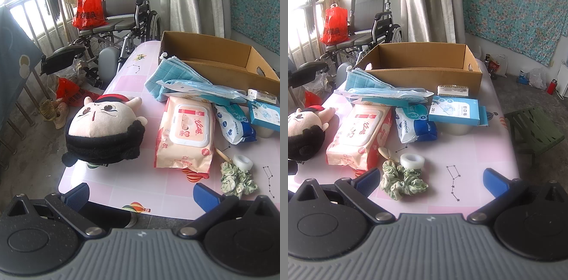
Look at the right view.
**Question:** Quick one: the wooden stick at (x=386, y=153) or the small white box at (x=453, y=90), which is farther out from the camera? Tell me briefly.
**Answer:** It would be the small white box.

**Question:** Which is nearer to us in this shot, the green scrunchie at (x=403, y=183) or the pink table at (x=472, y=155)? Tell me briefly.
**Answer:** The nearer one is the green scrunchie.

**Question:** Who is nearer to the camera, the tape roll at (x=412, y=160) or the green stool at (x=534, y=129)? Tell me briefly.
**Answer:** The tape roll sits closer.

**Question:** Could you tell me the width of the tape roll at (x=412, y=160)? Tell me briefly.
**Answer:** About 0.049 meters, judging by the image.

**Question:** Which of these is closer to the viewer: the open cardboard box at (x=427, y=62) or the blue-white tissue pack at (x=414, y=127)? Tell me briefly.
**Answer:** Closer: the blue-white tissue pack

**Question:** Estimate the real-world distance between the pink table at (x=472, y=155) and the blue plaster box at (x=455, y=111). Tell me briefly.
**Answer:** Somewhere around 0.108 meters.

